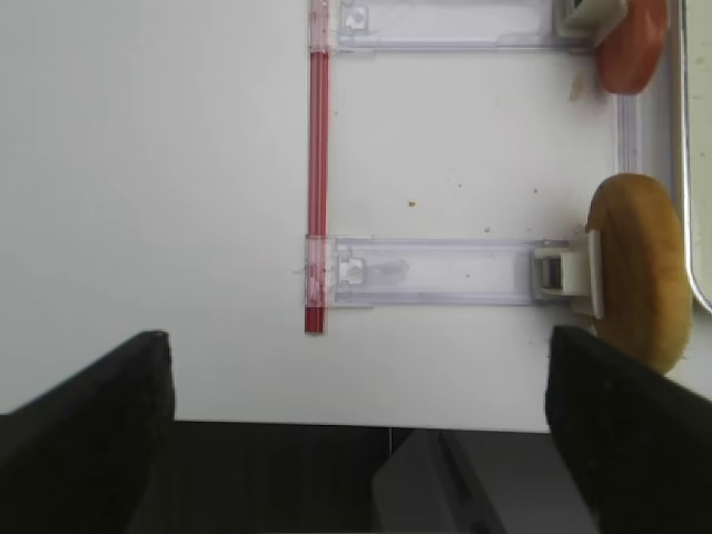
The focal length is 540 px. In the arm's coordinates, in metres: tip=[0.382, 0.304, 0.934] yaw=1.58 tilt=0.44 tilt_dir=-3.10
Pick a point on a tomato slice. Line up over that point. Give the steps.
Tomato slice: pixel (629, 55)
Going straight down, the gripper lands at: (361, 316)
Error right in the image: about 0.120 m
Error up in the image: about 0.120 m
Image right, in the arm's axes = (cos(yaw), sin(yaw)) = (cos(1.58), sin(1.58)) = (-0.009, 1.000)
Image up, in the arm's axes = (-sin(yaw), cos(yaw)) = (-1.000, -0.009)
Move = error right * image right + error up * image up = 0.120 * (-0.009, 1.000) + 0.120 * (-1.000, -0.009) = (-0.121, 0.119) m
Goal = tip + move = (0.382, 0.304) + (-0.121, 0.119) = (0.261, 0.423) m
Length of the move = sqrt((-0.121)^2 + 0.119^2) = 0.170 m
Lined up before moving (within 0.02 m)? 0.170 >= 0.02, so no
